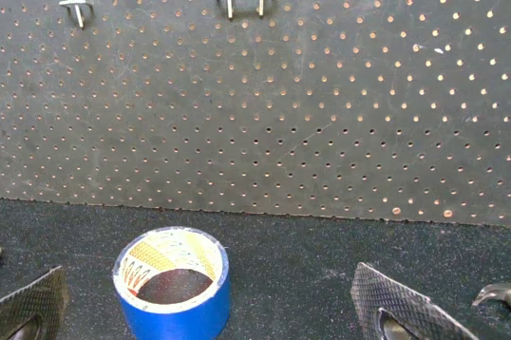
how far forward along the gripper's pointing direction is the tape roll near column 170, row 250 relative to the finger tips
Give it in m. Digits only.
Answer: 0.15
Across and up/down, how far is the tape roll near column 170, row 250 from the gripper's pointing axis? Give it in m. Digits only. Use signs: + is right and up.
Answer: -0.04, -0.12
